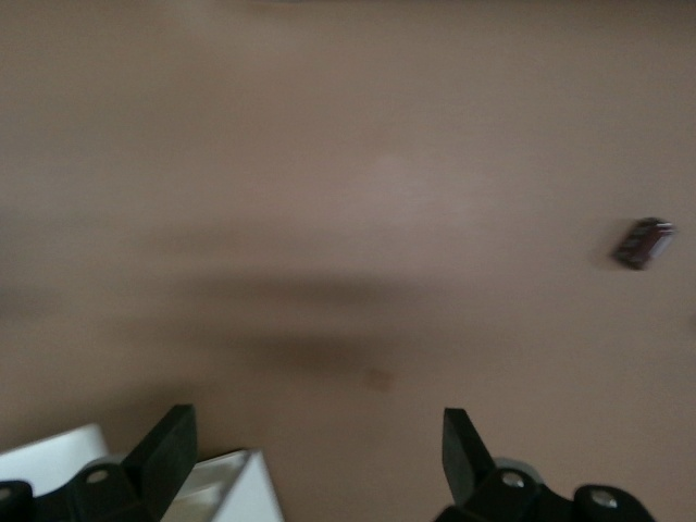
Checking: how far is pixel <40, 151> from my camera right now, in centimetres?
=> Approx. 48.6 cm.
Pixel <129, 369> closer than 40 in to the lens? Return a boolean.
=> True
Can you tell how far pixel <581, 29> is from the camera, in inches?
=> Approx. 17.4 in.
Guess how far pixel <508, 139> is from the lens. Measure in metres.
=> Approx. 0.454 m.
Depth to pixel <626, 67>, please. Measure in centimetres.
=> Approx. 44.3 cm.
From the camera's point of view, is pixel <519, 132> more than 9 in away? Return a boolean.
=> True
